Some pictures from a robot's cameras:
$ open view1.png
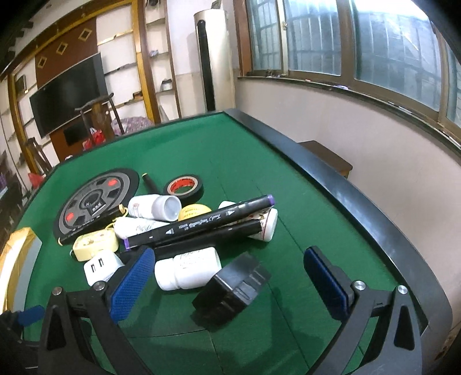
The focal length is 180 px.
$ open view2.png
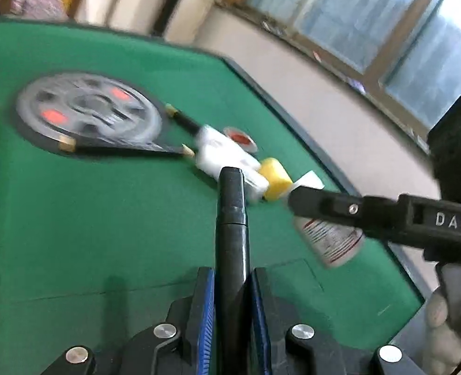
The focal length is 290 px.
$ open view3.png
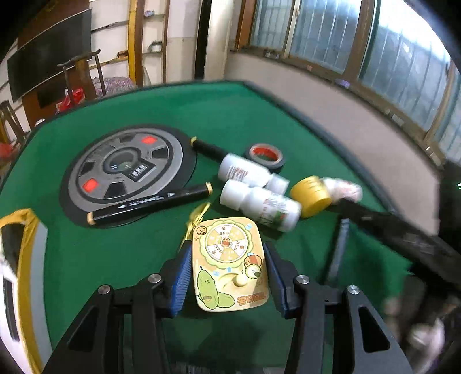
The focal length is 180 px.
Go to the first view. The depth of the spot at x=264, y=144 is 16 inches.
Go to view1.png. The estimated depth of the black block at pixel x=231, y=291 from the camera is 4 inches.
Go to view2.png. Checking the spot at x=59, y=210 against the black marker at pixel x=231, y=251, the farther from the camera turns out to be the spot at x=59, y=210.
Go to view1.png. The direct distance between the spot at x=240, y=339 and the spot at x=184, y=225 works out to 5 inches.
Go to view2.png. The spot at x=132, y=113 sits 15 inches from the camera.
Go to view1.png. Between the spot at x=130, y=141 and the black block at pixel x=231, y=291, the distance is 24 inches.
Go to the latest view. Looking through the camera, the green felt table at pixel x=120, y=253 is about 6 inches away.
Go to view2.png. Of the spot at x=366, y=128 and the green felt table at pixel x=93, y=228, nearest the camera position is the green felt table at pixel x=93, y=228.
